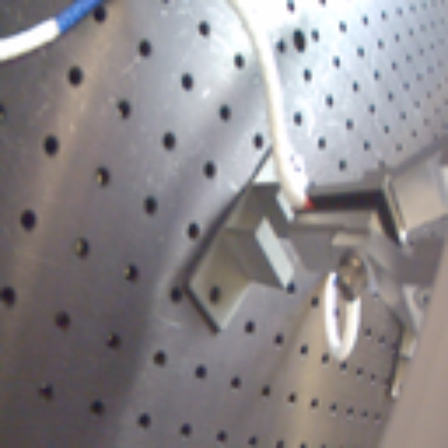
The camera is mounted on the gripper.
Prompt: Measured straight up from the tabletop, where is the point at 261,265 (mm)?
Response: 21mm

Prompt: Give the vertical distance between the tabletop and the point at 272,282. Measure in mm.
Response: 22mm

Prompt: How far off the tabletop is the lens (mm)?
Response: 155mm

